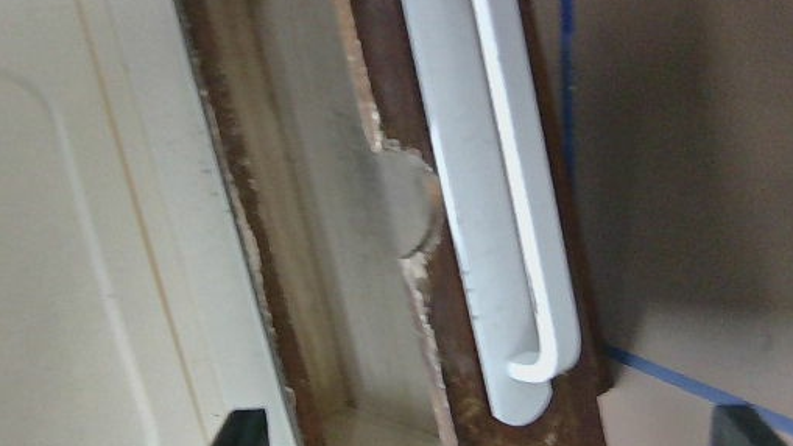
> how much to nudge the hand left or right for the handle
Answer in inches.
0.5 to the right
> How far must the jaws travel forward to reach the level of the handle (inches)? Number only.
4.3
